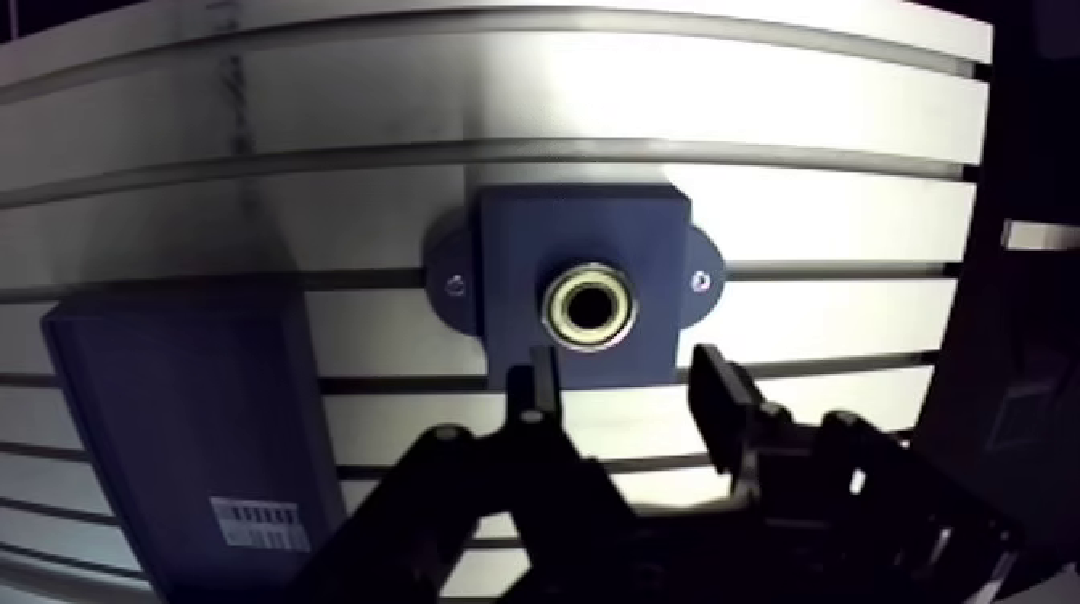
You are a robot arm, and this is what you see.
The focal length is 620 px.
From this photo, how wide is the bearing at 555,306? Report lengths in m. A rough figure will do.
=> around 0.03 m
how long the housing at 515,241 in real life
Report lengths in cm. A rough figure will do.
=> around 12 cm
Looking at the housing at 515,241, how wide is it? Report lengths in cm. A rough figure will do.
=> around 8 cm
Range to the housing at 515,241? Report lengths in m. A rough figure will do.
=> around 0.21 m
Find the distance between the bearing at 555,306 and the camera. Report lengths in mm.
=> around 217 mm
